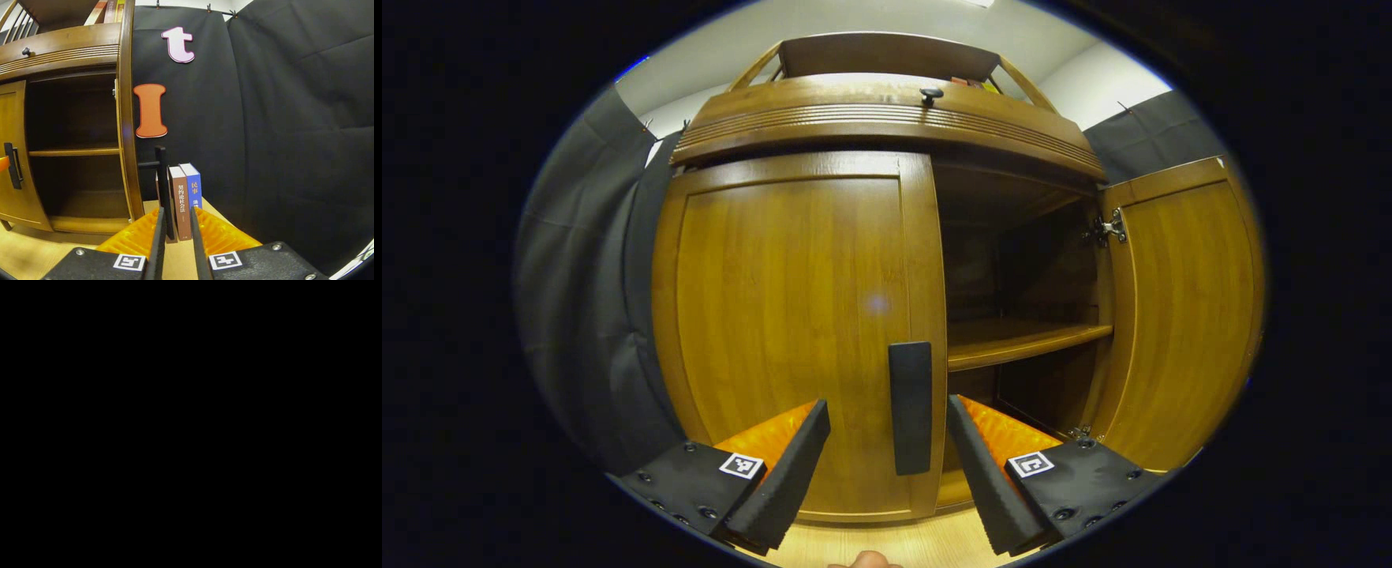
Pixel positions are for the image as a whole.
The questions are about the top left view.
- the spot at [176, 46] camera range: 94.0 centimeters
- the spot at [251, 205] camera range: 99.4 centimeters
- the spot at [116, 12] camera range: 49.2 centimeters
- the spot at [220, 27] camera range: 100.5 centimeters
